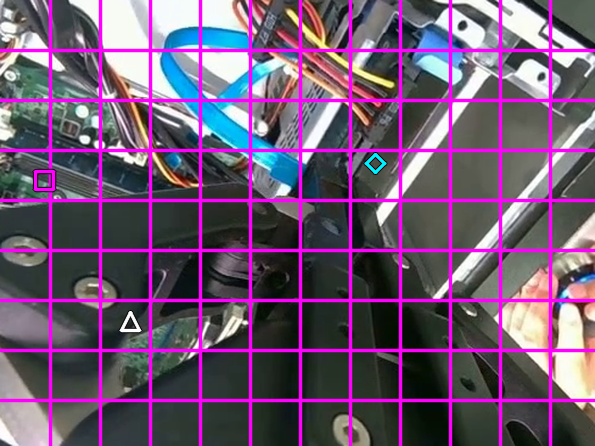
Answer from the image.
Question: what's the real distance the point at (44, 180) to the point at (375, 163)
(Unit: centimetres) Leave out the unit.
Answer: 23.7

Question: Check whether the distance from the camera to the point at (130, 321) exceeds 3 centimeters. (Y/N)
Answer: Y

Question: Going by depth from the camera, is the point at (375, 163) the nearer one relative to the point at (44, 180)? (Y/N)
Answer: Y

